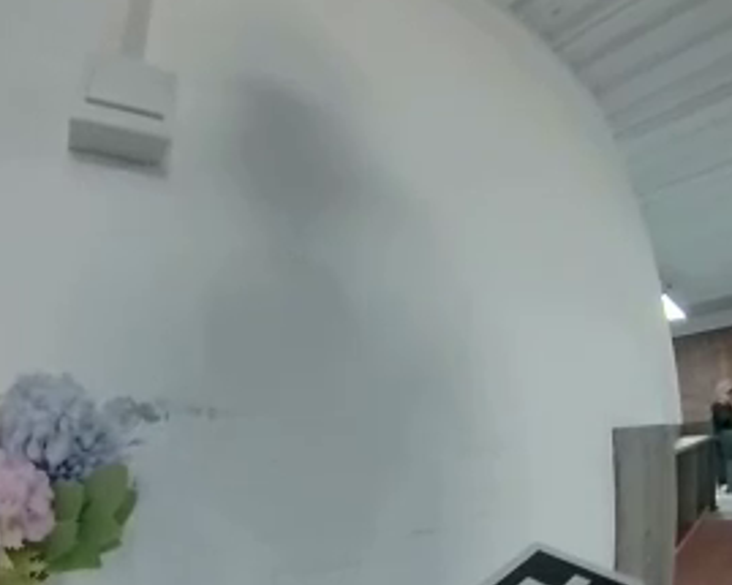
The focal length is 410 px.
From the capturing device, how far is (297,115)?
19.26 inches

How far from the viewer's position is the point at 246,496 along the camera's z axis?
0.300 meters

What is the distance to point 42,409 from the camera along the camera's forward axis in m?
0.123

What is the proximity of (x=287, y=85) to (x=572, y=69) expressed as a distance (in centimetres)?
169.7

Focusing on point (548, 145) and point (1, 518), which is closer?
point (1, 518)

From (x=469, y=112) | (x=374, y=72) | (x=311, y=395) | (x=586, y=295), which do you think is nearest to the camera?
(x=311, y=395)

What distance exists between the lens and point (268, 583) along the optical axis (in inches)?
11.14

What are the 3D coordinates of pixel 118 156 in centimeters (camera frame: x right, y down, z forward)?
(-20.8, -13.1, 32.6)

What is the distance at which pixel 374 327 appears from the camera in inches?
17.78

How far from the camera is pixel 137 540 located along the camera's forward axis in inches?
9.17

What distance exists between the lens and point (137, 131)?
31.0cm

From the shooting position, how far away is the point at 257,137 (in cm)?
43.7

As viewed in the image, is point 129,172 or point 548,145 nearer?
point 129,172

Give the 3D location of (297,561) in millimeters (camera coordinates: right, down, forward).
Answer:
(-53, 236, 307)

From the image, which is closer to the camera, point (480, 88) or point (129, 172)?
point (129, 172)

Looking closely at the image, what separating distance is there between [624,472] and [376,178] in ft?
2.532

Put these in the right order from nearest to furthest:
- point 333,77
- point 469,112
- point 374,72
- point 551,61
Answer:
point 333,77
point 374,72
point 469,112
point 551,61

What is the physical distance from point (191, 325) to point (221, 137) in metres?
0.206

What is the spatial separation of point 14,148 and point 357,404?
0.394m

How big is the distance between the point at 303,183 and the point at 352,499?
336 millimetres

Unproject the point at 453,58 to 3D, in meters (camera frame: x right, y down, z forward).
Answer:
(0.186, -0.480, 0.846)

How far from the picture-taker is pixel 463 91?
31.97 inches

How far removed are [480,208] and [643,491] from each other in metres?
0.658
